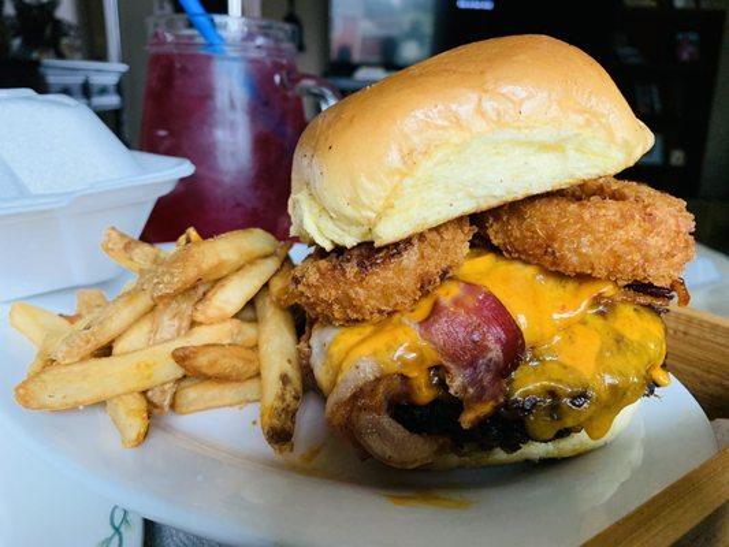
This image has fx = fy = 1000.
Does the burger located at (483, 257) have a width larger than 8 in? Return JSON.
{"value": false}
What is the true length of the french fry located at (116, 371), not its size in pixels (inches)? Return JSON.
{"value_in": 2.9}
what depth is the sesame-free bun located at (458, 140) at
(in inches) Return JSON.
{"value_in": 12.3}
I'd like to know the width of the french fry located at (116, 371). (in inches) Return JSON.
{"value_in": 0.5}
Need the bigger of the breaded onion ring located at (598, 231) and the melted cheddar cheese located at (555, 341). Return JSON.
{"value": "melted cheddar cheese"}
